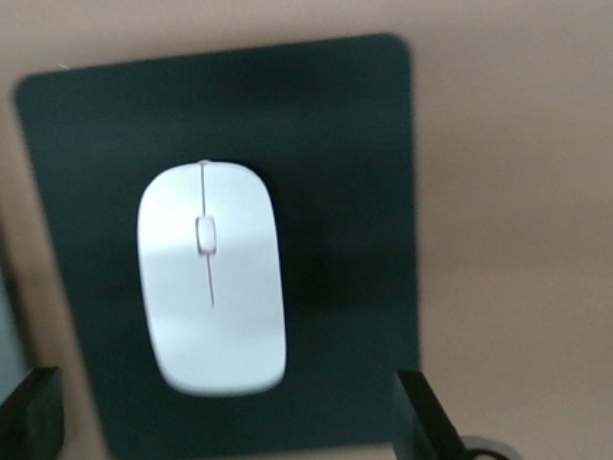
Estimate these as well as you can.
1. Would the white mouse go between two walls 110 mm apart?
yep
2. Give me the range from the camera to the white mouse. Measure in mm.
approx. 246 mm
